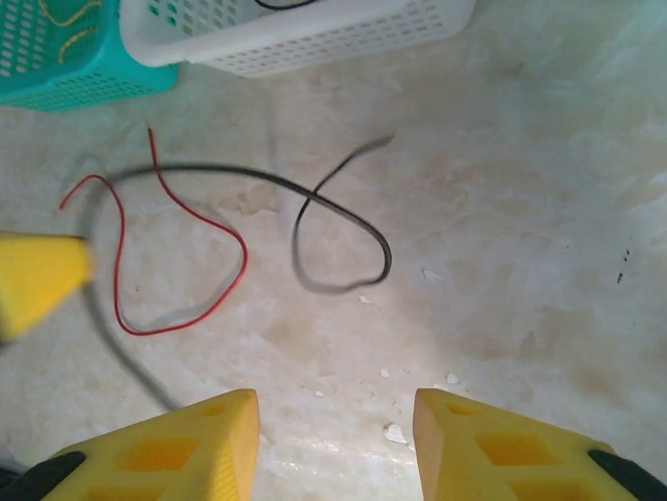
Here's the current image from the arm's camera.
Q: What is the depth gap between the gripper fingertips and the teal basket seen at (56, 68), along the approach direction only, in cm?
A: 27.1 centimeters along the approach axis.
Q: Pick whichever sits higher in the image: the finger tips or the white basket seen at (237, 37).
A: The white basket seen at (237, 37) is higher in the image.
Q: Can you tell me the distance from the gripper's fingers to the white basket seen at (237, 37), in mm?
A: That's about 232 millimeters.
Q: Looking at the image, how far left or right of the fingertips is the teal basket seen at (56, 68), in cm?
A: Best guess: 21.0 centimeters left.
